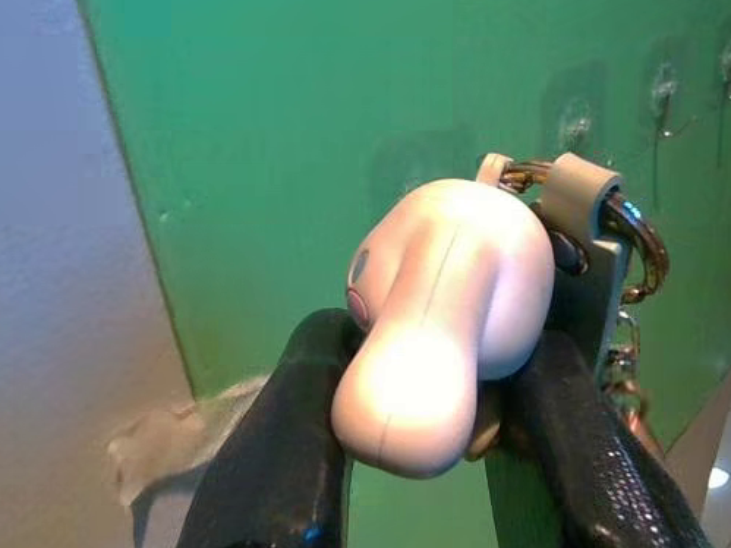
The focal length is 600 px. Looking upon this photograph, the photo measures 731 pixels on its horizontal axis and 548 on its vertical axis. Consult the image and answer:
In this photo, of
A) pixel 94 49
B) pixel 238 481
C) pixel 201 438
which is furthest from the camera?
pixel 201 438

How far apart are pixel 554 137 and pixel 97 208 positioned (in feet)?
0.724

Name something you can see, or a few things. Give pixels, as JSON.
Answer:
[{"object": "metal ring", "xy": [636, 238]}]

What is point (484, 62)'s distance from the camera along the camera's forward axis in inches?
10.03

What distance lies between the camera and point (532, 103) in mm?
284

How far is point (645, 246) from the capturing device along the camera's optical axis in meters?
0.081

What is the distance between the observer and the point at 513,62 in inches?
10.52

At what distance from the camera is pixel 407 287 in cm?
7.0

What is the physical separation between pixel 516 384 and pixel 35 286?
147 mm

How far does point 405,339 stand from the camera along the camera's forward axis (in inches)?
2.62

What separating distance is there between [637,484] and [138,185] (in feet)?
0.516

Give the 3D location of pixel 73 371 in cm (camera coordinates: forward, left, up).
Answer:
(18.3, 9.0, -3.0)

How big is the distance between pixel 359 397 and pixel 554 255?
0.037m

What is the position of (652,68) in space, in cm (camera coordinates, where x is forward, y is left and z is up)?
(35.2, -16.8, 12.0)

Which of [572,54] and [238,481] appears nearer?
[238,481]

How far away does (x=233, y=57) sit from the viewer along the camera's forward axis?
0.596 ft

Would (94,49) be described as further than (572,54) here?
No

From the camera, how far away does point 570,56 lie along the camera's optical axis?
29.5 cm
